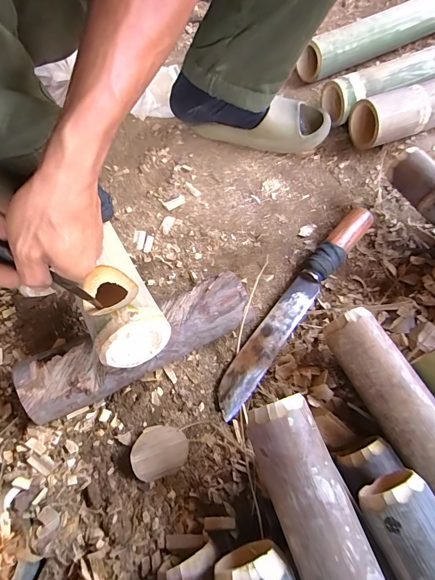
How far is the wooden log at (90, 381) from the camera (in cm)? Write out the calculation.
Edges: (18, 398), (247, 297)
True size ≈ 30.0 cm
Apparent size = √((247 - 18)² + (398 - 297)²) = 250 px
Focal length ≈ 330 px
Distance from the camera = focal length × true size / apparent size = 330 × 30.0 / 250 = 39.6 cm
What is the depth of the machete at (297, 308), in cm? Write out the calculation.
Edges: (362, 208), (219, 410)
True size ≈ 32.6 cm
Apparent size = √((362 - 219)² + (410 - 208)²) = 247 px
Distance from the camera = focal length × true size / apparent size = 330 × 32.6 / 247 = 43.6 cm
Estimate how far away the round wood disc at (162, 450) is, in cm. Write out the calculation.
Edges: (130, 454), (188, 453)
True size ≈ 6.3 cm
Apparent size = √((188 - 130)² + (454 - 453)²) = 58 px
Distance from the camera = focal length × true size / apparent size = 330 × 6.3 / 58 = 35.8 cm
